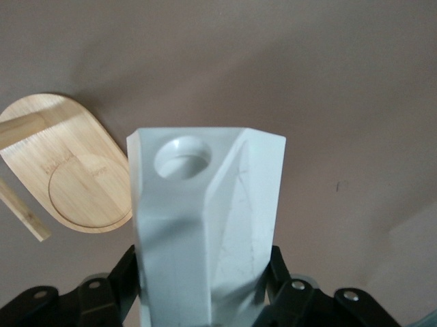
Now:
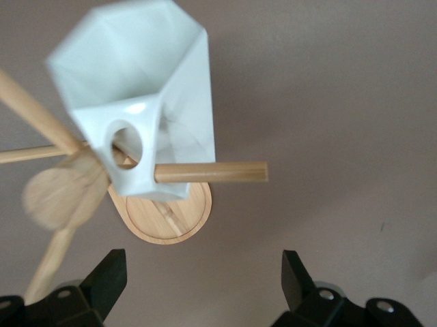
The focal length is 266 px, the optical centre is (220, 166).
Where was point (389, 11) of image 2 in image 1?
out of view
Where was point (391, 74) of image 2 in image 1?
[324, 19]
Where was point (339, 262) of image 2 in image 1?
[295, 228]
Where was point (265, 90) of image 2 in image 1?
[177, 58]
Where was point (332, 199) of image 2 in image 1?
hidden
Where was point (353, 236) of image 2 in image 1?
[306, 201]
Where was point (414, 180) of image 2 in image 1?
[366, 135]
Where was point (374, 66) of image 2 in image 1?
[302, 13]
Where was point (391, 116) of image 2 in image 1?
[331, 68]
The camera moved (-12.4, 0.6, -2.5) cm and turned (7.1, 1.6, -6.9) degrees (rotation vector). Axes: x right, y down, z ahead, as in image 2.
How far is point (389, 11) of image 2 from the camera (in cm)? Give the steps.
Same point in image 1: out of view, so can't triangulate
Estimated depth ≈ 42.0 cm
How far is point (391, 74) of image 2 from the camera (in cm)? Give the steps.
Same point in image 1: (324, 19)
Lens distortion: small
Corrected for the turn = (324, 19) rotated by (-7.1, -1.6, 6.9) degrees = (324, 73)
Parallax in x = 324 - 391 = -67 px
Pixels from centre = 324 - 220 = 104 px
Depth = (focal length · move right - pixels from centre · move ahead) / parallax = (266 · (-12.4) - 104 · (-2.5)) / (-67) = (-3298.4 - (-260)) / (-67) = -3038.4 / (-67) = 45.3 cm
